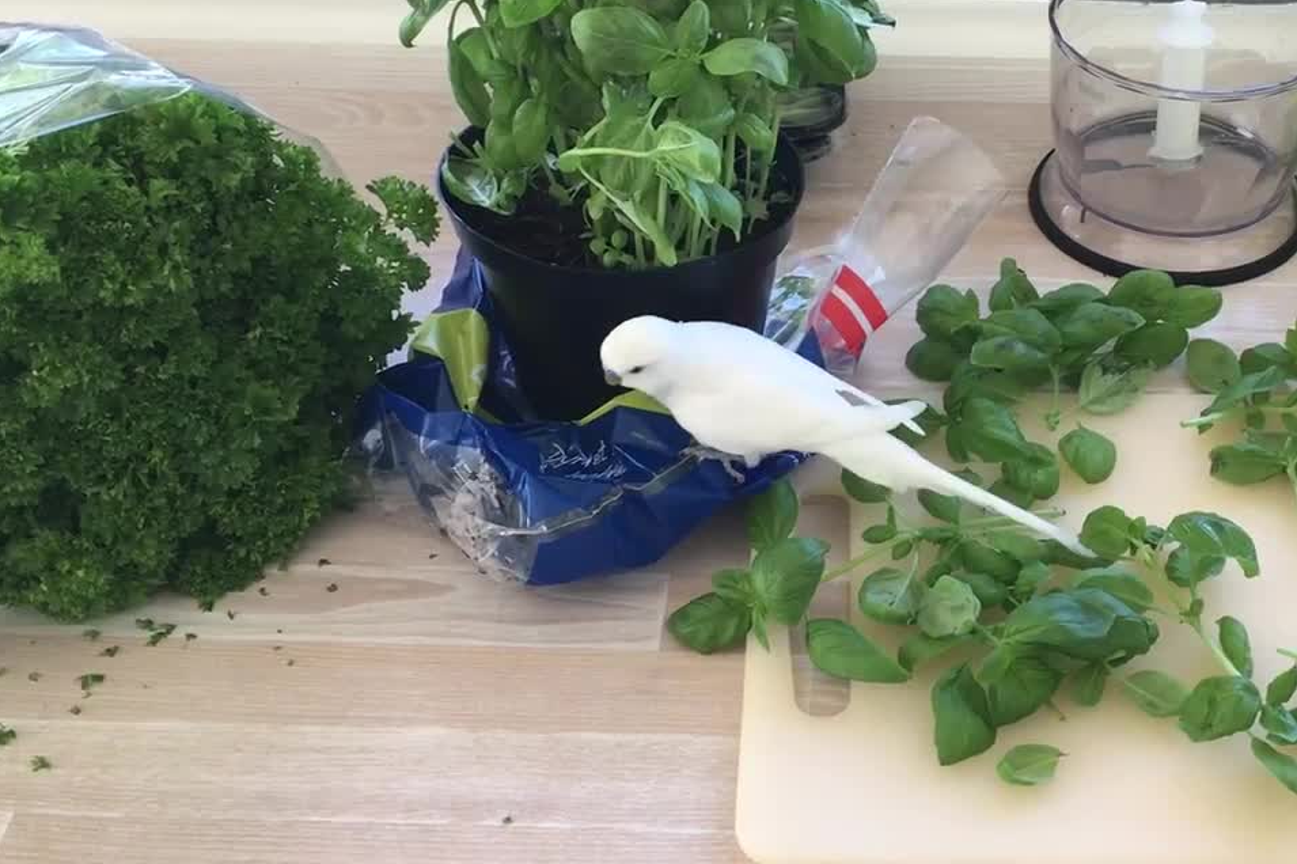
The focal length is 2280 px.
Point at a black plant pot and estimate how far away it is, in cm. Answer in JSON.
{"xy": [614, 295], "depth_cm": 80.7}
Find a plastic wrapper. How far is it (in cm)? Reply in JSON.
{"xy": [632, 438], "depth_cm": 83.2}
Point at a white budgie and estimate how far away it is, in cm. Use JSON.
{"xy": [781, 408], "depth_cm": 78.2}
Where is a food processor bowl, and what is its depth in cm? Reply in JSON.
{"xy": [1183, 113], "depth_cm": 97.4}
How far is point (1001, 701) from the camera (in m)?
0.767
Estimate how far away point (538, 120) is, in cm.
78.8
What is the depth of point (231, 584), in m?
0.830
